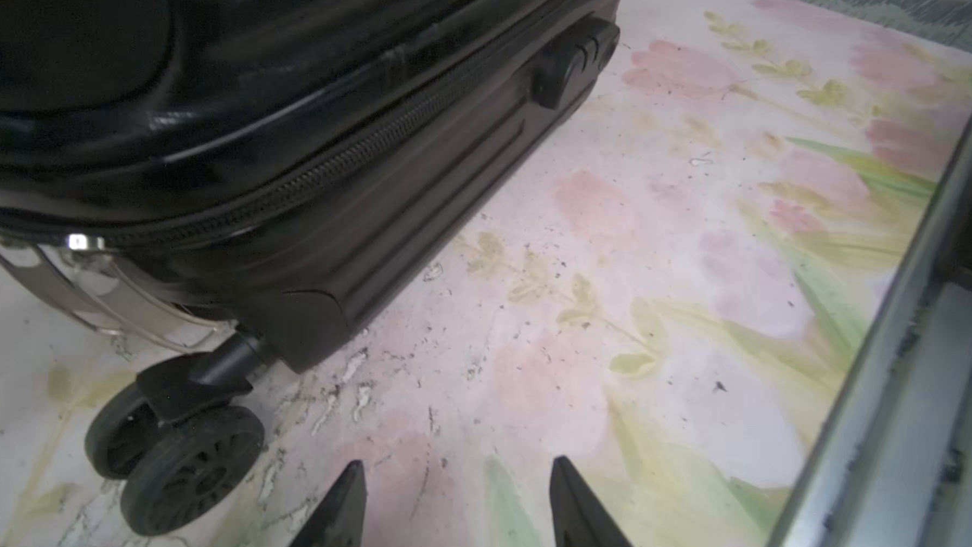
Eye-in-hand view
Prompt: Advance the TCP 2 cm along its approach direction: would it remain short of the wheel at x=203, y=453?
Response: yes

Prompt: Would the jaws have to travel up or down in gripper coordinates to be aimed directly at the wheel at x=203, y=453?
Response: down

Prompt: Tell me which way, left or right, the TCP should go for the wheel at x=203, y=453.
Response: left

